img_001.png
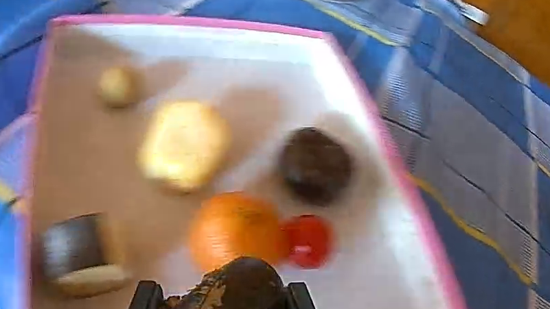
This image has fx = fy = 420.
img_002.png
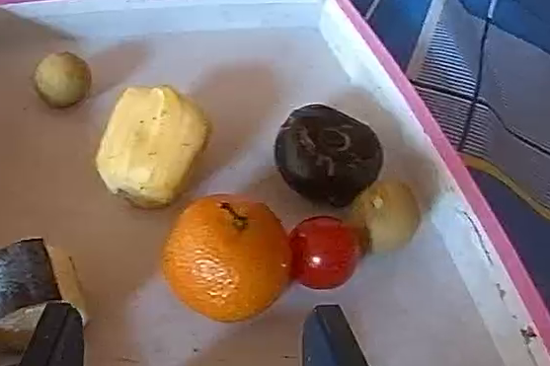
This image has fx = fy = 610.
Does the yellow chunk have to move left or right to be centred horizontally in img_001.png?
Right
